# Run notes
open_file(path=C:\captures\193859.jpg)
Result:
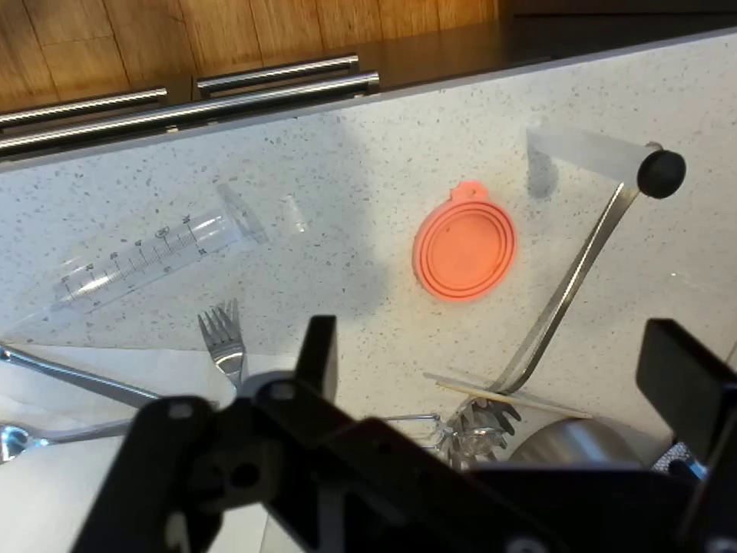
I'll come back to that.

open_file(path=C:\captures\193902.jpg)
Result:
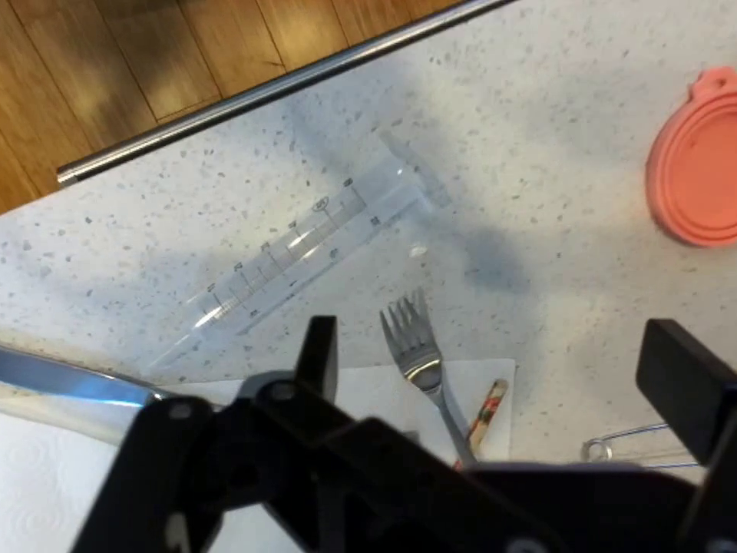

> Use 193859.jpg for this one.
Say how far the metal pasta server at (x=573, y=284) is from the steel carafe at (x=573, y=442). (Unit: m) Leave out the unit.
0.176
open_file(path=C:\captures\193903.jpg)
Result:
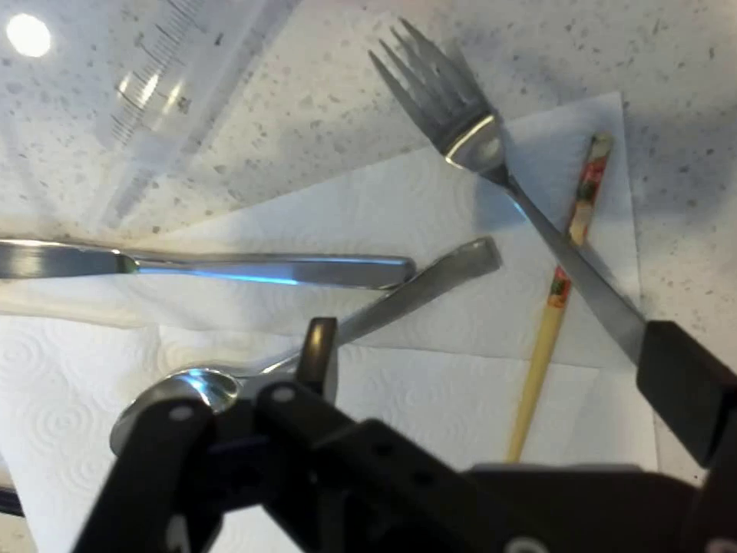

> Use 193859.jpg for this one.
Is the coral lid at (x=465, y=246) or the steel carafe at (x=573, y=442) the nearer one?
coral lid
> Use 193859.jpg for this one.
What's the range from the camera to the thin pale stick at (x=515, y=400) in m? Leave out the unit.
0.542
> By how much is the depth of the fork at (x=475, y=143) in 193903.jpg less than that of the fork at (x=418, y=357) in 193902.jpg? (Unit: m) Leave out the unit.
0.111
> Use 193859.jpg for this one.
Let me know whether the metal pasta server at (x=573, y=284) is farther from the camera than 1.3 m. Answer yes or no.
No.
